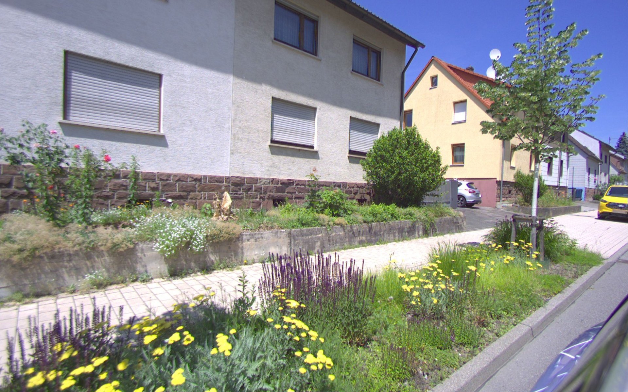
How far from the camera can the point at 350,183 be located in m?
11.4

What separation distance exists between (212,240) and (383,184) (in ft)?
22.5

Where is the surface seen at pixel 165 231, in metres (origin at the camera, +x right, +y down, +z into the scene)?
(-2.14, 0.56, 4.83)

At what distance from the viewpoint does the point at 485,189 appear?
20.7 metres

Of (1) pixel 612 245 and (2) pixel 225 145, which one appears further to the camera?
(1) pixel 612 245

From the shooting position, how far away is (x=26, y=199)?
5842 mm

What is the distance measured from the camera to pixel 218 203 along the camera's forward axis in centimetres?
655

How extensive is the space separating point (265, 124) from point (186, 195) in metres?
2.91

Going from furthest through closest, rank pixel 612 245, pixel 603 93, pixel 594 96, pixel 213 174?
pixel 612 245
pixel 213 174
pixel 603 93
pixel 594 96

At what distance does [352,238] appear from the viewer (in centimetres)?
742

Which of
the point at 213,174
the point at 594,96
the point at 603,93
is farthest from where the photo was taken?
the point at 213,174

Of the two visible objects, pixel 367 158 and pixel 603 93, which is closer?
pixel 603 93

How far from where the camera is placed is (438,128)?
23.0 meters

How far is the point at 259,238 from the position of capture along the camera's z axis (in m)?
5.83

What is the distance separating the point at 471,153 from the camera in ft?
70.0

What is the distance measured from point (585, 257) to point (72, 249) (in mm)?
8981

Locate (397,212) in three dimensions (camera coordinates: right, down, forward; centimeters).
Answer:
(240, 53, 882)

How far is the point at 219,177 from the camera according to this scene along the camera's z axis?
822 cm

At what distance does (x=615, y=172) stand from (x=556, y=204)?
172ft

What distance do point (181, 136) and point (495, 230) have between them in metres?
7.45

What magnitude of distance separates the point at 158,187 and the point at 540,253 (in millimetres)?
8257

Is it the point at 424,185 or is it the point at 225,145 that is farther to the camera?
the point at 424,185

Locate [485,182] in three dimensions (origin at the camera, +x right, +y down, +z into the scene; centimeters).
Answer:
(1121, -62, 2068)
